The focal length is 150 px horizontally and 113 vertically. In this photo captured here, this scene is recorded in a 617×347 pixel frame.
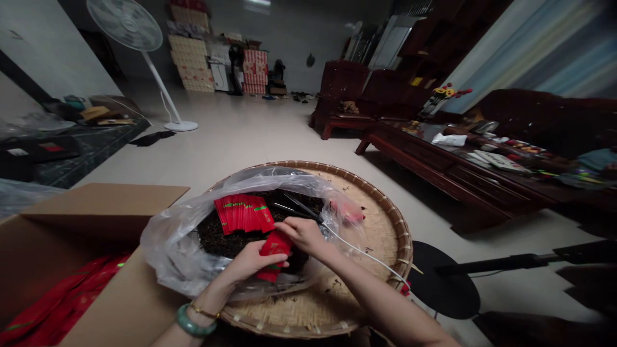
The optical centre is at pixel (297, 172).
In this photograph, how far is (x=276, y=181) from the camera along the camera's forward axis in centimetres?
41.7

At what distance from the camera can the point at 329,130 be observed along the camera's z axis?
1.969 meters

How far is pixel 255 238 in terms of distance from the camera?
1.326 ft

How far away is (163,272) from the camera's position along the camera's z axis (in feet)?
0.950

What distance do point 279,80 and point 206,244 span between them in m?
5.617

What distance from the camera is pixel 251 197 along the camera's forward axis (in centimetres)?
45.7

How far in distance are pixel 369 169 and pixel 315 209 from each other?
1284 millimetres

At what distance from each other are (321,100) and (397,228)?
2234mm

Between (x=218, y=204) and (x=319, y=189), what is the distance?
280mm

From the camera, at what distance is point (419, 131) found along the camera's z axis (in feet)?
8.778

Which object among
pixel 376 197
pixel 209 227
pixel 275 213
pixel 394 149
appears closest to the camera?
pixel 209 227

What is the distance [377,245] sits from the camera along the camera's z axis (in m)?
0.478

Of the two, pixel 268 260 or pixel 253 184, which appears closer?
pixel 268 260

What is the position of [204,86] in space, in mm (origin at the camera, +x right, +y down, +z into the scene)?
(-2066, -2549, 3336)

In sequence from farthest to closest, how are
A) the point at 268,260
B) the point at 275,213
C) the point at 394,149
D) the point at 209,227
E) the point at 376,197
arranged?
the point at 394,149
the point at 376,197
the point at 275,213
the point at 209,227
the point at 268,260

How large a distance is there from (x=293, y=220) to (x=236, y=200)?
203 mm

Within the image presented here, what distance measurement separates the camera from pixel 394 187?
139.5 cm

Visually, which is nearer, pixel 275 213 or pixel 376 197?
pixel 275 213

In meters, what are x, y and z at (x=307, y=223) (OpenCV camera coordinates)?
(0.021, 0.137, 0.310)

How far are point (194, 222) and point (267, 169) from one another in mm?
276

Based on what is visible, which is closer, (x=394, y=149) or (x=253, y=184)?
(x=253, y=184)

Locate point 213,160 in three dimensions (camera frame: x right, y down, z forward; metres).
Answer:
(-0.750, -0.155, 1.338)

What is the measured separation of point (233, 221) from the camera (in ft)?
1.261
